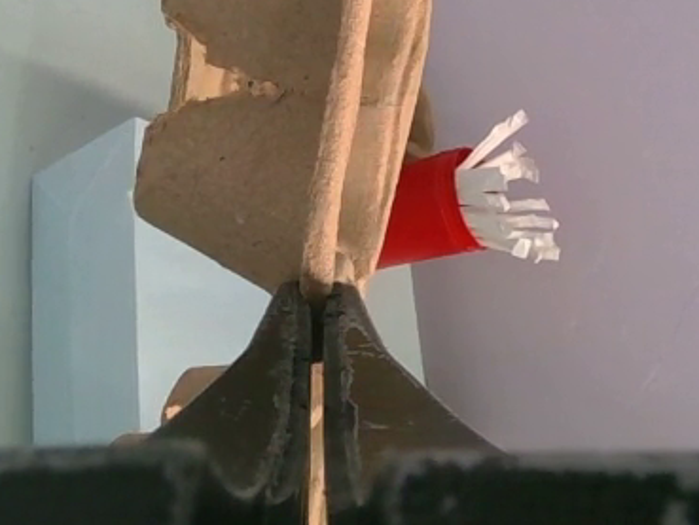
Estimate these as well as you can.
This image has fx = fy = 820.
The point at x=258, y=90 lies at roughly 6 in from the camera.
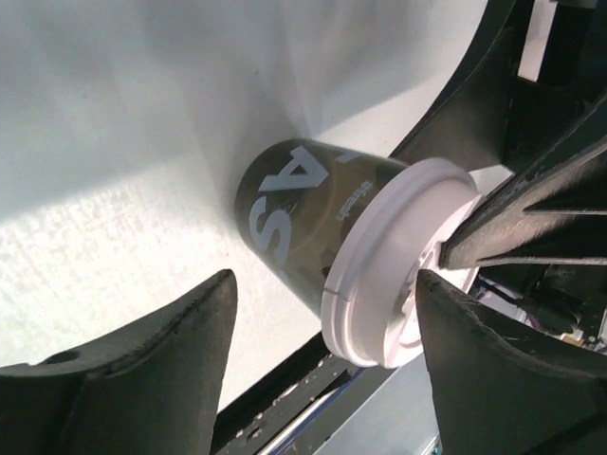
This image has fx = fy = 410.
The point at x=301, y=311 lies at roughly 11 in from the camera.
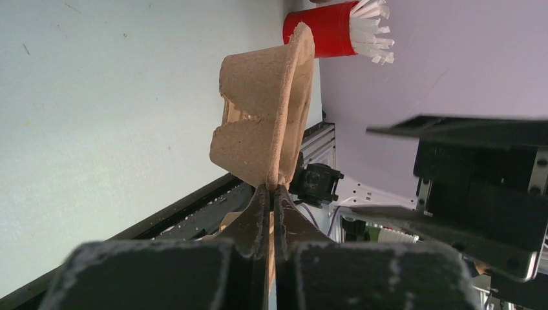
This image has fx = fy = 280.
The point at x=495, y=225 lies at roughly 8 in from the camera.
